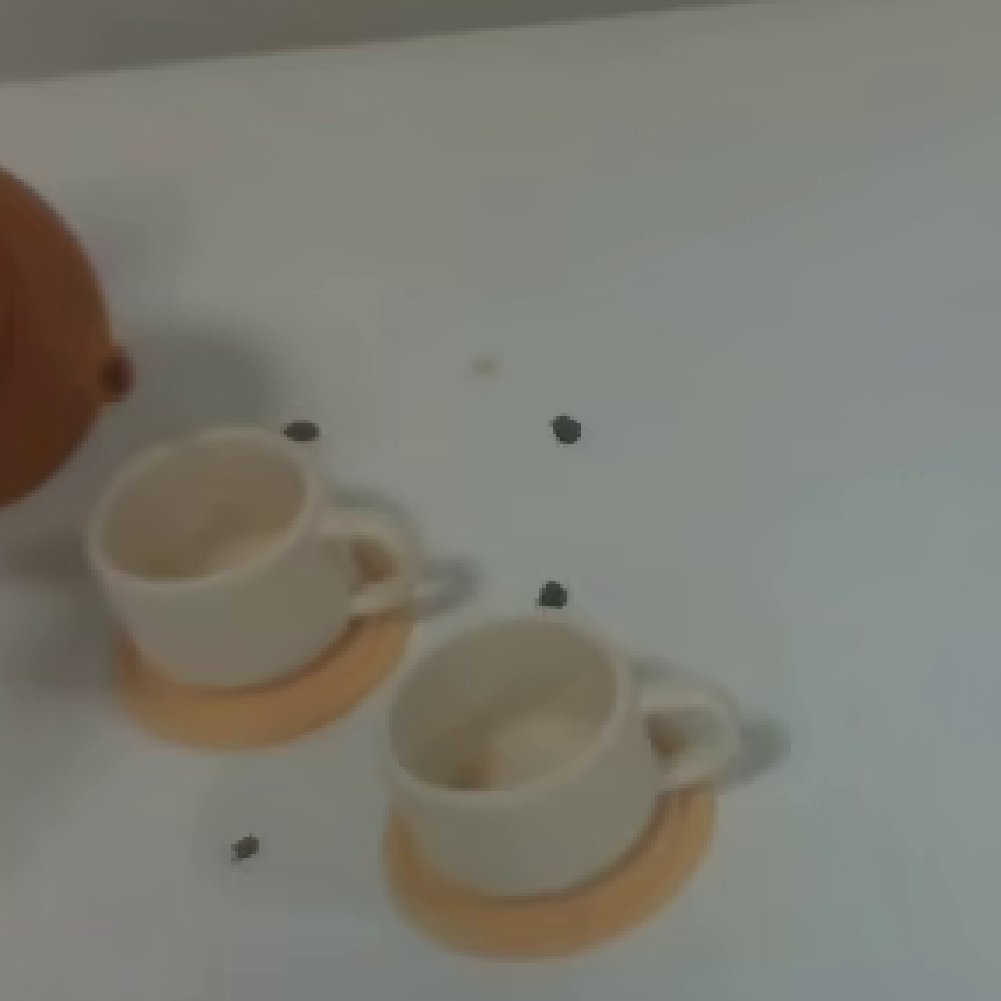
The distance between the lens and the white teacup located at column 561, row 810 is 0.429 meters.
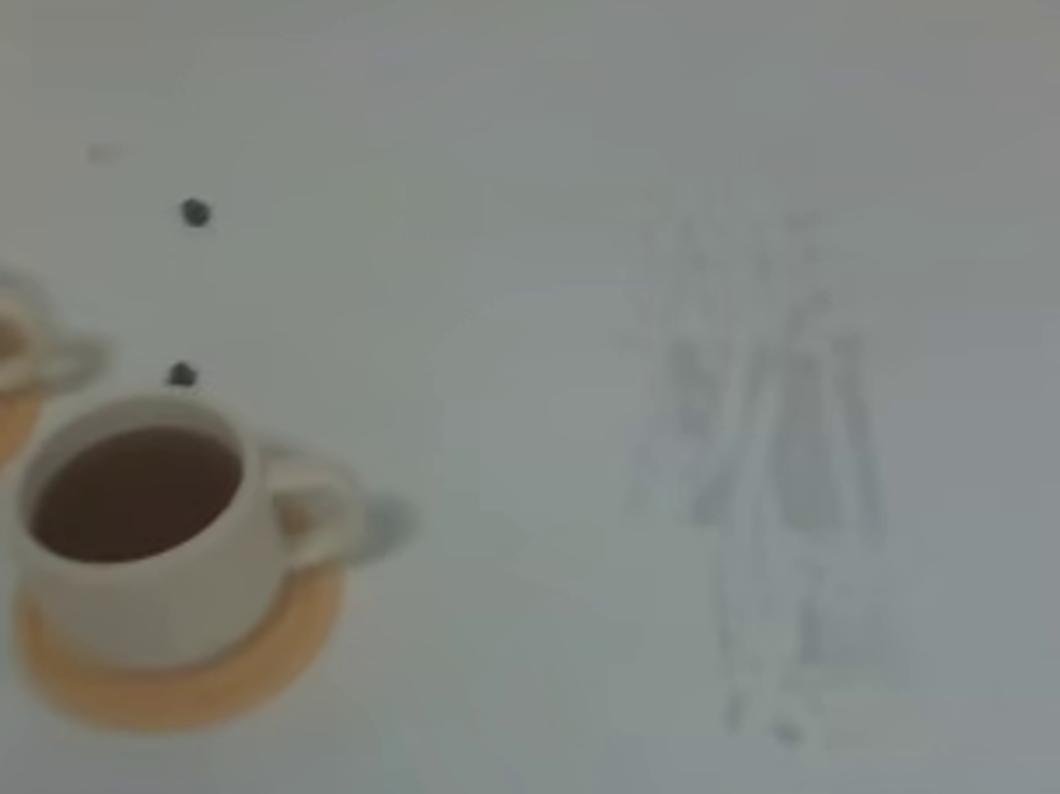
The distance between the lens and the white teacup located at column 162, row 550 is 0.459 meters.
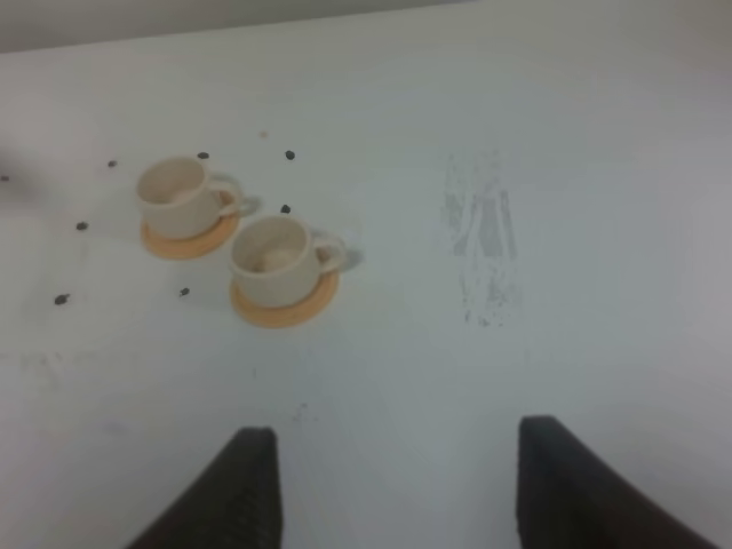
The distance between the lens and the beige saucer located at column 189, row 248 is 0.497 meters.
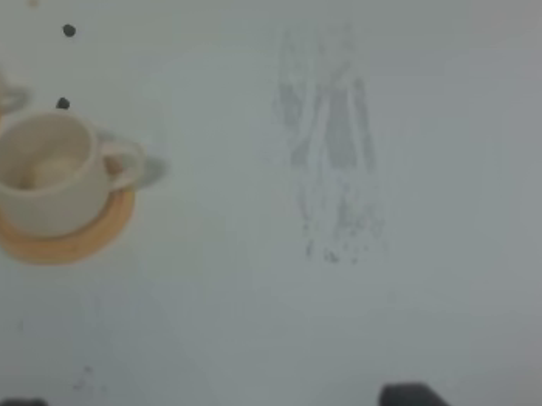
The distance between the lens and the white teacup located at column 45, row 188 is 0.420 meters.
